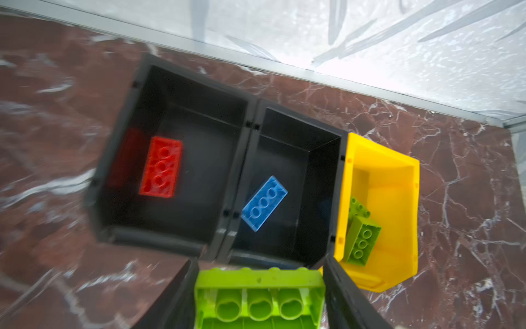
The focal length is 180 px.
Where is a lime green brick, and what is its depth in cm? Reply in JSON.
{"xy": [274, 298], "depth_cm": 8.3}
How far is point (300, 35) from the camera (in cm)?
28.7
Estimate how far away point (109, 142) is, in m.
0.16
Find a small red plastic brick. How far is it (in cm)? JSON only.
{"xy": [163, 161], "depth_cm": 22.0}
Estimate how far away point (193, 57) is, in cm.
27.6
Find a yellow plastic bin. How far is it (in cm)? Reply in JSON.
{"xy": [380, 173], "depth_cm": 29.7}
